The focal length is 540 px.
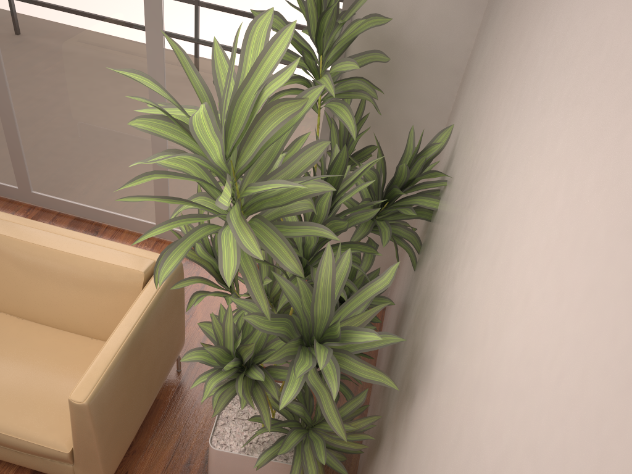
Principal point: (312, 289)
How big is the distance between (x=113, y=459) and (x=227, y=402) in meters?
0.69

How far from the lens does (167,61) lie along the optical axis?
2990 millimetres

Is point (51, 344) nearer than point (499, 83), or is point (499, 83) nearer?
point (499, 83)

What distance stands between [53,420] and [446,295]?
5.55 ft

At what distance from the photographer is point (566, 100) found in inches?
37.7

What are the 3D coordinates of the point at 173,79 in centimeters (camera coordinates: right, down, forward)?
(-77, -118, 305)

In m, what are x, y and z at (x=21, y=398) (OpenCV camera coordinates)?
(-1.23, 0.46, 2.30)

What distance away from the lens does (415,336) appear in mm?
2014

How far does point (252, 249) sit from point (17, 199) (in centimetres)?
326

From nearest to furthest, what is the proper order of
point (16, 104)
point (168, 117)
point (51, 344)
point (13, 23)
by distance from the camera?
point (168, 117)
point (51, 344)
point (13, 23)
point (16, 104)

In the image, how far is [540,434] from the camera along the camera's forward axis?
2.31 feet

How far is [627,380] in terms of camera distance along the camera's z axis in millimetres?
535

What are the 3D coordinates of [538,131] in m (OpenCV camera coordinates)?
(0.45, -0.32, 1.09)

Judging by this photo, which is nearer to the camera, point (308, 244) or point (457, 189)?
point (457, 189)

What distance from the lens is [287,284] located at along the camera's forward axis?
5.19ft

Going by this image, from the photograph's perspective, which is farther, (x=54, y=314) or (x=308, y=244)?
(x=54, y=314)

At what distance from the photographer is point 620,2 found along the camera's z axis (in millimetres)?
824

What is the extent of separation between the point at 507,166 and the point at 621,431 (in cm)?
88

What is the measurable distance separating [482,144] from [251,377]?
1.06 meters

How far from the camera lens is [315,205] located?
197 centimetres

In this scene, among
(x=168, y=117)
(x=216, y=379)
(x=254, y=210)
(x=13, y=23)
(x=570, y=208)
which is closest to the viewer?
(x=570, y=208)

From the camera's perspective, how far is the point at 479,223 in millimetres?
1418

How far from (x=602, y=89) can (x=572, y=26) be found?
33 centimetres
